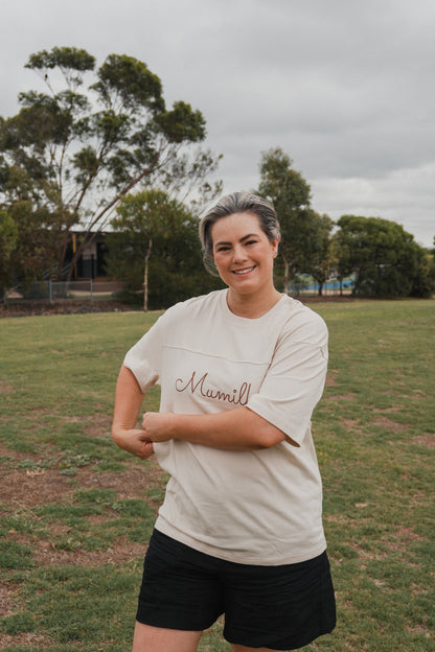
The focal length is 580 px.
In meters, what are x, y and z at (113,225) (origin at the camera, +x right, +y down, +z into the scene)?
(-5.36, -5.20, 29.78)

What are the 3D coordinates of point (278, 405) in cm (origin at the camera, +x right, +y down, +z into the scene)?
(17, 23, 163)

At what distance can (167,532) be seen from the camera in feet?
5.85

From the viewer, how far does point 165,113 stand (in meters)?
35.0

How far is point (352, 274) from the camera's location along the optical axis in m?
41.2

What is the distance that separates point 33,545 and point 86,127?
33757 mm

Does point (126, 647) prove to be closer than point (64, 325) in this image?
Yes

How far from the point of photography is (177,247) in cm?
3106

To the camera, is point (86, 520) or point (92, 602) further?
point (86, 520)

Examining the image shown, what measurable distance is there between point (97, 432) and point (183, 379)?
529 centimetres

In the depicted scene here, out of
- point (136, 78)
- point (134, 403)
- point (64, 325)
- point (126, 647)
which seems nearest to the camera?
point (134, 403)

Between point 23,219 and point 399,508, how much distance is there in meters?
26.3

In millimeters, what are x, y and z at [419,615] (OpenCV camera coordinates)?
(1143, 1640, 3264)

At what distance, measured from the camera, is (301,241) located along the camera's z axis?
34062 mm

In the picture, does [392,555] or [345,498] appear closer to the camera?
[392,555]

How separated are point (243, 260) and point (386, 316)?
17.5m

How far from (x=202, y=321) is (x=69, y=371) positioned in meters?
8.94

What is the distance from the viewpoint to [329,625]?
70.5 inches

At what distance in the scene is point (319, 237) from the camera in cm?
3409

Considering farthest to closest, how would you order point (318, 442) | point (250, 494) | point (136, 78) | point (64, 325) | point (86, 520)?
point (136, 78) > point (64, 325) > point (318, 442) > point (86, 520) > point (250, 494)

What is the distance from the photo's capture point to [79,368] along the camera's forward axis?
418 inches

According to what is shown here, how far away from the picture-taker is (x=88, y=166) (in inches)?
1342

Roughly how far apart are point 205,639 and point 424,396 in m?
6.34
